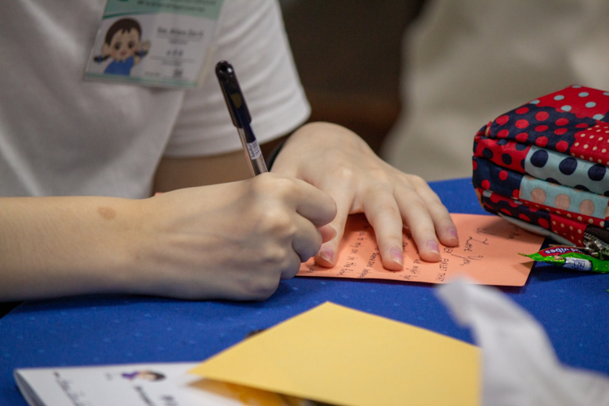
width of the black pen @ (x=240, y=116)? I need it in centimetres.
1.0
